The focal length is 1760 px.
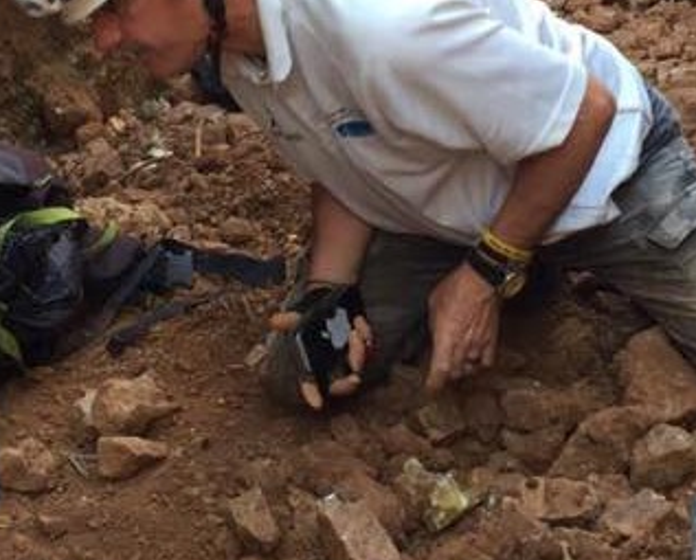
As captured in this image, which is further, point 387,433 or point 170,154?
point 170,154

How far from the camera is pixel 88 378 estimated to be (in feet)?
12.3

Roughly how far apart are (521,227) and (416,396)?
472mm

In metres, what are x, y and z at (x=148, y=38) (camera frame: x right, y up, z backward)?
(-0.35, 0.43, -3.11)

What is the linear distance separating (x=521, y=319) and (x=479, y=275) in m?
0.39

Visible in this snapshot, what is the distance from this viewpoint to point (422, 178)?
10.9 ft

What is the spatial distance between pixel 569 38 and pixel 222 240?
1.15 meters

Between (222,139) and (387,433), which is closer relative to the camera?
(387,433)

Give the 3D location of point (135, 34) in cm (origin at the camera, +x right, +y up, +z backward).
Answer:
(-38, 43, -311)

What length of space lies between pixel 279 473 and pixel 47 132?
5.46 ft

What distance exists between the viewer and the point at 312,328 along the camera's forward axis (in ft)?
11.5

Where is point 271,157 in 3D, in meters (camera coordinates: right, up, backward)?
(-0.20, 0.32, -4.52)

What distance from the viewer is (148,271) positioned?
395 centimetres

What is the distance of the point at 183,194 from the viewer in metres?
4.44

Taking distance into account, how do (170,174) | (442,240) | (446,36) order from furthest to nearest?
(170,174) → (442,240) → (446,36)

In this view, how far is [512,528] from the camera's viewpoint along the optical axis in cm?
306

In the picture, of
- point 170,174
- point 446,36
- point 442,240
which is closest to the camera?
point 446,36

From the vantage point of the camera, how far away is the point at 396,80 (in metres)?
3.05

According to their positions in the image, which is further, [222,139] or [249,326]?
[222,139]

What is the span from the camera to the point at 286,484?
336cm

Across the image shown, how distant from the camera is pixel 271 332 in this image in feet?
12.4

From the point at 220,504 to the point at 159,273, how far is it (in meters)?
0.79

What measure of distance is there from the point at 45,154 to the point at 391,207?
1.44m
